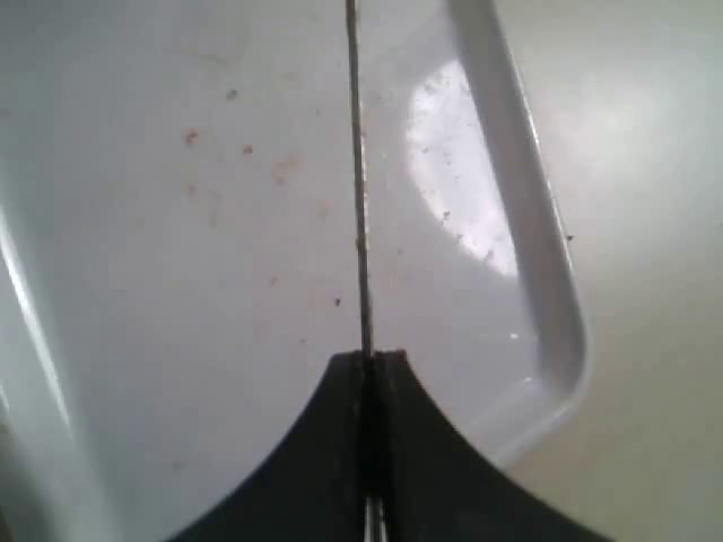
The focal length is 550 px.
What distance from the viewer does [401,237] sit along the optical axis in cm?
18.8

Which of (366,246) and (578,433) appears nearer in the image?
(366,246)

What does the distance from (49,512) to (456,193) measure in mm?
153

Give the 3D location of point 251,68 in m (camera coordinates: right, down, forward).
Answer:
(-0.032, -0.052, 0.165)

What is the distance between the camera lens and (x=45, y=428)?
0.12m

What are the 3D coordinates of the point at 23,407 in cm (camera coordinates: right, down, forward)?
(-7.3, 3.5, 12.1)

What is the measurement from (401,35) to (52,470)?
0.17 m

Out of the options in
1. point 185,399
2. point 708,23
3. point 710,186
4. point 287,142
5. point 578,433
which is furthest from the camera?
point 708,23

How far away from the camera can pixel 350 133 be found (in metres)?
0.18

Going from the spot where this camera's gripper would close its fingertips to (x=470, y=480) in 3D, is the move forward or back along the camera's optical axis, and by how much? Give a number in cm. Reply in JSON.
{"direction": "back", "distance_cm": 4.9}

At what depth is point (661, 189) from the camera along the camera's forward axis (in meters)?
0.28

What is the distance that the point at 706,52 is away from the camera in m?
0.33

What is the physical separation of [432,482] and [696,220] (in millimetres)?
286

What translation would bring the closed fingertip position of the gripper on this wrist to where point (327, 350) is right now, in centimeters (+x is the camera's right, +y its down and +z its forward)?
(-1.1, 0.0, 4.8)

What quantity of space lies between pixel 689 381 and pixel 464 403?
0.15 m

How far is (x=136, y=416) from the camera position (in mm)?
137

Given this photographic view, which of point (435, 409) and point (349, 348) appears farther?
point (349, 348)

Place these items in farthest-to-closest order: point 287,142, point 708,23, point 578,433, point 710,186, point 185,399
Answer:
point 708,23, point 710,186, point 578,433, point 287,142, point 185,399

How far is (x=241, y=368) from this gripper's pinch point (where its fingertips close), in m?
0.05

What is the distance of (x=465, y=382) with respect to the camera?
0.644ft

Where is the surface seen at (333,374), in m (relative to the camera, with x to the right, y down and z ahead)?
(-0.005, 0.024, 0.104)

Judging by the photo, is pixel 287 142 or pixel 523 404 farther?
pixel 523 404

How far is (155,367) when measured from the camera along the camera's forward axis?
0.460 ft

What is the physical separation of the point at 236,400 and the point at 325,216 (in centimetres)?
6.0

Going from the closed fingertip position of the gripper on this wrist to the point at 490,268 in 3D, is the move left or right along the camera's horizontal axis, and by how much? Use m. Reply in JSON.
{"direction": "right", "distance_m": 0.048}

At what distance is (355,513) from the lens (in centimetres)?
6.6

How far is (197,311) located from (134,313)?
0.01m
